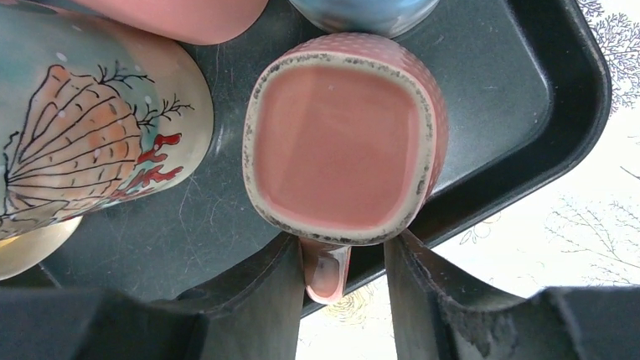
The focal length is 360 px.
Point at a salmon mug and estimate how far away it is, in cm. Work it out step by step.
Pixel: (345, 134)
Edge pixels: (268, 66), (411, 221)
Apparent size = √((411 - 268)² + (221 - 66)²) = 211 px
Physical size ≈ 5.9 cm
Depth = focal length · physical size / apparent size = 360 · 5.9 / 211 = 10.1 cm
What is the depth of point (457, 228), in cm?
17.8
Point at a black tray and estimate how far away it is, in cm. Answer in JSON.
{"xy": [503, 44], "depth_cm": 17.9}
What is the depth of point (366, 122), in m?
0.098
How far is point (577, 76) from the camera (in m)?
0.166
